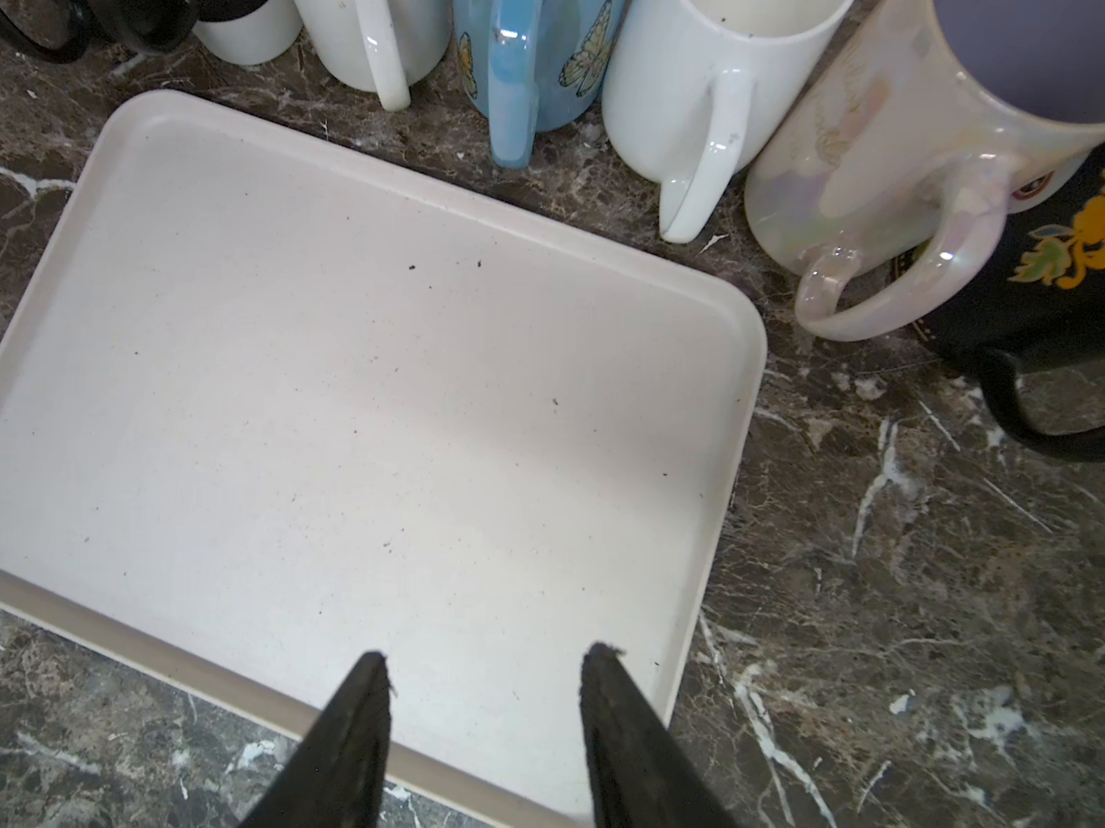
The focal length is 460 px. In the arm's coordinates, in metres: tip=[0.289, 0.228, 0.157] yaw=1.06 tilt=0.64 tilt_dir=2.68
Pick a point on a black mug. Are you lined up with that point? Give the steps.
Black mug: at (157, 36)
Spot straight below the gripper: (492, 565)
Offset right in the image ≈ -0.163 m
Offset up in the image ≈ 0.243 m
Image right, in the arm's axes = (cos(yaw), sin(yaw)) = (cos(1.06), sin(1.06)) = (0.489, 0.872)
Image up, in the arm's axes = (-sin(yaw), cos(yaw)) = (-0.872, 0.489)
Move = offset right × image right + offset up × image up = -0.163 × (0.489, 0.872) + 0.243 × (-0.872, 0.489) = (-0.292, -0.023) m
Goal = tip + move = (0.289, 0.228) + (-0.292, -0.023) = (-0.003, 0.205) m
Length of the move = √((-0.292)² + (-0.023)²) = 0.293 m
Lined up (within 0.02 m)? 0.293 ≥ 0.02, so no
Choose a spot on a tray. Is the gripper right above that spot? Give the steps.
Tray: at (351, 412)
Spot straight below the gripper: (492, 565)
Offset right in the image ≈ -0.075 m
Offset up in the image ≈ 0.074 m
Image right, in the arm's axes = (cos(yaw), sin(yaw)) = (cos(1.06), sin(1.06)) = (0.489, 0.872)
Image up, in the arm's axes = (-sin(yaw), cos(yaw)) = (-0.872, 0.489)
Move = offset right × image right + offset up × image up = -0.075 × (0.489, 0.872) + 0.074 × (-0.872, 0.489) = (-0.101, -0.029) m
Goal = tip + move = (0.289, 0.228) + (-0.101, -0.029) = (0.188, 0.199) m
Length of the move = √((-0.101)² + (-0.029)²) = 0.105 m
Lined up (within 0.02 m)? 0.105 ≥ 0.02, so no
